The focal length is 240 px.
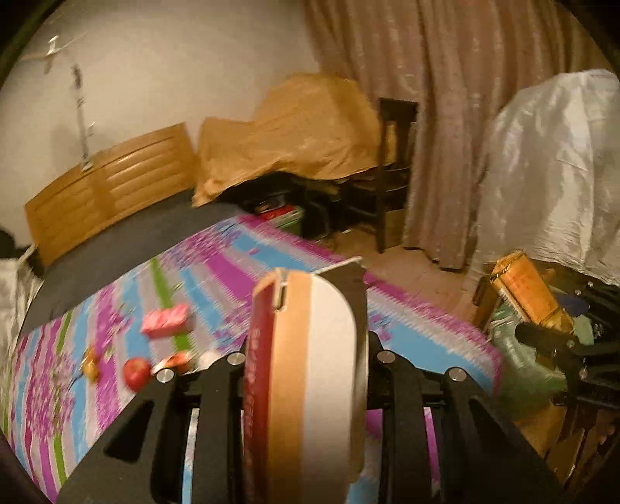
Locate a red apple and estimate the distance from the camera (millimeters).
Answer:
[136,373], 304 millimeters

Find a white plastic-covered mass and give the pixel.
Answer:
(554,174)

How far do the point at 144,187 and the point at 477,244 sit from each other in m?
2.092

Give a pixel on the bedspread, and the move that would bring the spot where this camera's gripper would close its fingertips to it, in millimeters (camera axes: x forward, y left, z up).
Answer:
[232, 271], offset (498, 218, -7)

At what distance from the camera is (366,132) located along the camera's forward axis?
139.0cm

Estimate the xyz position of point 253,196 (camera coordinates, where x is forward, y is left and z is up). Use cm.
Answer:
(141.4, 36.0, 37.3)

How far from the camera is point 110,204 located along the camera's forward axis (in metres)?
1.191

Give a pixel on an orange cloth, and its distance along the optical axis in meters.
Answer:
(294, 131), 1.441 meters

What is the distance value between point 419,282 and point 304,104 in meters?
1.395

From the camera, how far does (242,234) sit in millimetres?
827

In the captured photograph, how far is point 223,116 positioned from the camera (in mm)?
1566

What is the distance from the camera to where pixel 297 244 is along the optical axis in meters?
0.691

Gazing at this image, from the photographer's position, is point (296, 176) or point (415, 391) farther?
point (296, 176)

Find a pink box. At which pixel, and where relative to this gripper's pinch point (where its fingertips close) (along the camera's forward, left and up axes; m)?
[167,319], offset (0.319, 0.324, -0.107)

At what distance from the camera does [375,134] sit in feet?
4.597

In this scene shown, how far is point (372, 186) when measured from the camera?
139.5cm

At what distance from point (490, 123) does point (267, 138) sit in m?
1.356

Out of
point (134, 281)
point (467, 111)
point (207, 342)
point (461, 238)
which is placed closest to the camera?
point (207, 342)

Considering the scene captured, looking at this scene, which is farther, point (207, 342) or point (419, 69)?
point (419, 69)

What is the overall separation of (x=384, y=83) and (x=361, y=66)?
0.243 meters

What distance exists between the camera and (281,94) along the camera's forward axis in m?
1.547

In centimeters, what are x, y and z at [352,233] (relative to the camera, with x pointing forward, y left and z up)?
(175.9, -30.8, 16.8)

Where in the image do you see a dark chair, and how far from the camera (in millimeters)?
[391, 170], 1318 millimeters
